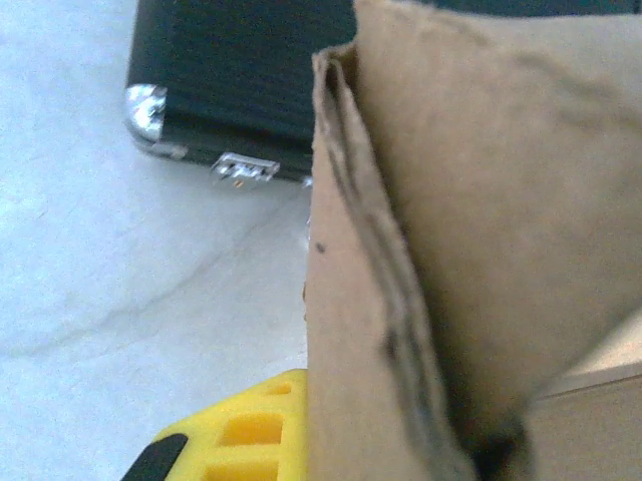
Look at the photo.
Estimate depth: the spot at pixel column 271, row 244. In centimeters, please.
22.7 cm.
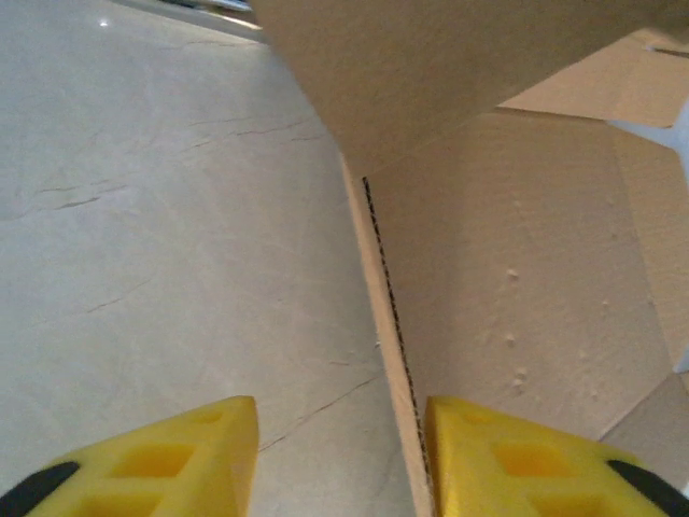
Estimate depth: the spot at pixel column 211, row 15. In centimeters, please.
13.1 cm.
